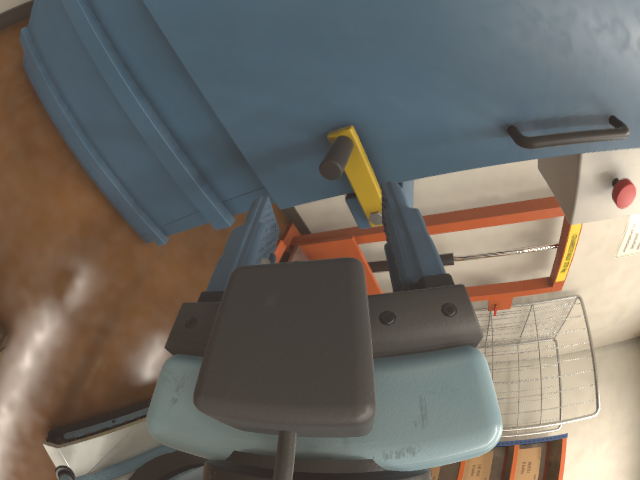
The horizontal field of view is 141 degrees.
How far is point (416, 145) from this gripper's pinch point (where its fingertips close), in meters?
0.161

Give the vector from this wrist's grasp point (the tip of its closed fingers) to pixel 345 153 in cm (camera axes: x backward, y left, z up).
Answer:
(-7.9, -2.0, 6.2)

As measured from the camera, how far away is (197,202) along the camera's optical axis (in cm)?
44.8

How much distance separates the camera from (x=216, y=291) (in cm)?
9.6

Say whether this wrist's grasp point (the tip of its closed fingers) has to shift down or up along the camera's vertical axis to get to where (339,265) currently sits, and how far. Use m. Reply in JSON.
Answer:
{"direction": "down", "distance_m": 0.025}

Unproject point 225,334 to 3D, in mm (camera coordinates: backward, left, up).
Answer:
(-45, 18, -18)

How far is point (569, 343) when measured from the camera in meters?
1.480

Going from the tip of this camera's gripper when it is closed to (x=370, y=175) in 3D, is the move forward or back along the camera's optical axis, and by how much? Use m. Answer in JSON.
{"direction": "forward", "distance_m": 0.126}

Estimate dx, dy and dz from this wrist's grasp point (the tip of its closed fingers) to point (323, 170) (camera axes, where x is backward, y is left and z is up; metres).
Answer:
(-0.071, 0.001, 0.043)

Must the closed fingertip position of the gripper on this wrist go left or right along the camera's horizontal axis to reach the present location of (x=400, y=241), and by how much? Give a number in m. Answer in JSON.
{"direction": "right", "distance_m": 0.029}

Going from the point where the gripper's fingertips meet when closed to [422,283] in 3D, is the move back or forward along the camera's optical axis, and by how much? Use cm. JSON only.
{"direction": "back", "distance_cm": 7.3}

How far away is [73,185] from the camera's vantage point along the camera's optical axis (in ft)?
1.660

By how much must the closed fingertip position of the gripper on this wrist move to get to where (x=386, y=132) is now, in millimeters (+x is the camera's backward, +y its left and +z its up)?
(-98, -66, 95)

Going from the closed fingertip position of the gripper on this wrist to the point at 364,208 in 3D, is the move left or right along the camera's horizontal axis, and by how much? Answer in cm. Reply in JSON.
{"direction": "right", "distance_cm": 5.1}

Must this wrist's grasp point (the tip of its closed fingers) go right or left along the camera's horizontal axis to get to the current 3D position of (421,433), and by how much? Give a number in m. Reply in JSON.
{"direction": "right", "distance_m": 0.017}

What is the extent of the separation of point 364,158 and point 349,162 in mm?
18

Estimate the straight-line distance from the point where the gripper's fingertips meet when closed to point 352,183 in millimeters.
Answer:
152

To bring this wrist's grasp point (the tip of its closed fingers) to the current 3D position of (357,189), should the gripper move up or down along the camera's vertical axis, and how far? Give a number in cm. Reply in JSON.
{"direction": "up", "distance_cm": 4.0}

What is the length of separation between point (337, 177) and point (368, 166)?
6.5 cm

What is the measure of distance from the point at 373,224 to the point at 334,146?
13.1 centimetres
